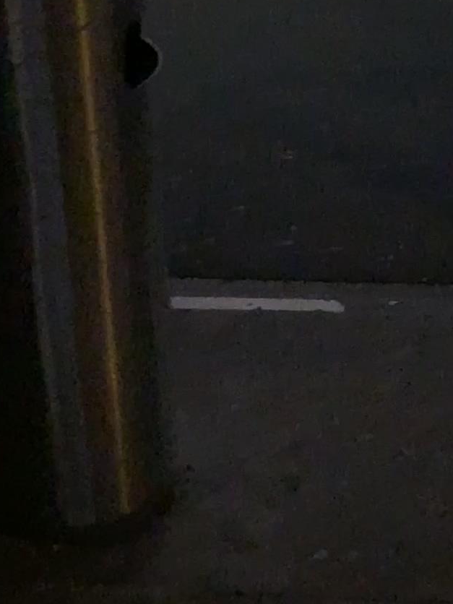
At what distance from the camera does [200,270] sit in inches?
120

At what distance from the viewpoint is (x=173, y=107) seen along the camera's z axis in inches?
157

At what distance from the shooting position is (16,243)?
1644 mm

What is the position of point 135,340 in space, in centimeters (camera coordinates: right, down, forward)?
(-14, 6, 181)

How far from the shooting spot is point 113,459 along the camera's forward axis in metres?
1.89

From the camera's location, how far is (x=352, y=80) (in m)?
4.25

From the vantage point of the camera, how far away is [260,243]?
3.19 metres

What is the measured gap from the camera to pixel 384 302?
263cm

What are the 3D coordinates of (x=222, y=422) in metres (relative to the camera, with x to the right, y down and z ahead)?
(-0.01, 0.24, 2.24)

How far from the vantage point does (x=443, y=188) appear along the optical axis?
3.48 metres

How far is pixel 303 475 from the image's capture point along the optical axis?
2098mm
